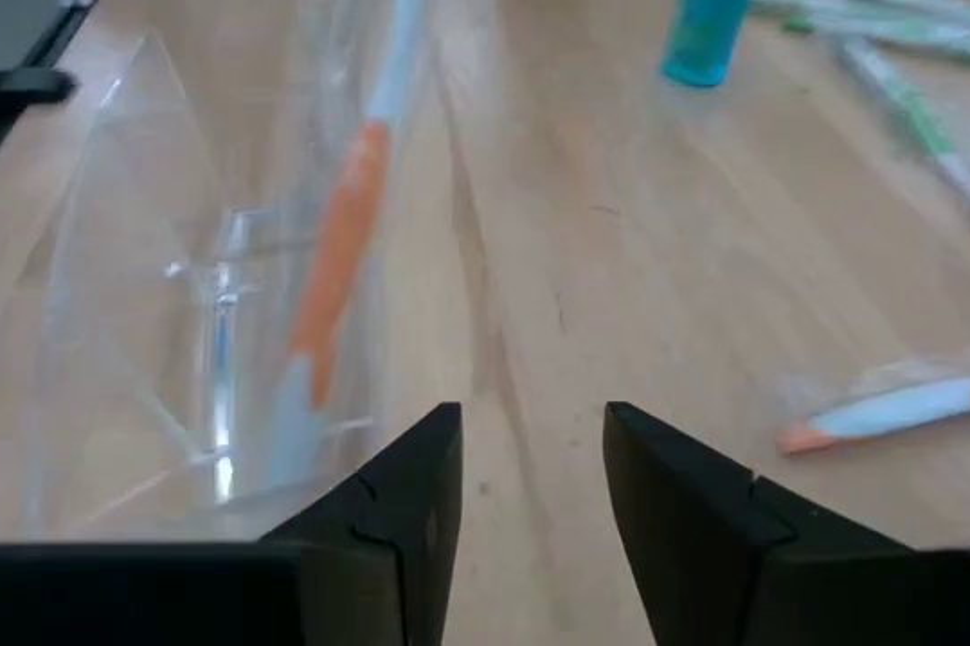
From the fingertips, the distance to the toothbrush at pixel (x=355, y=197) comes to 0.181 m.
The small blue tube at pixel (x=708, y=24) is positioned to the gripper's right.
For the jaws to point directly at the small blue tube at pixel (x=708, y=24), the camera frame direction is up.
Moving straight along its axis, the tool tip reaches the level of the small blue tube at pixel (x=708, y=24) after 0.232 m.
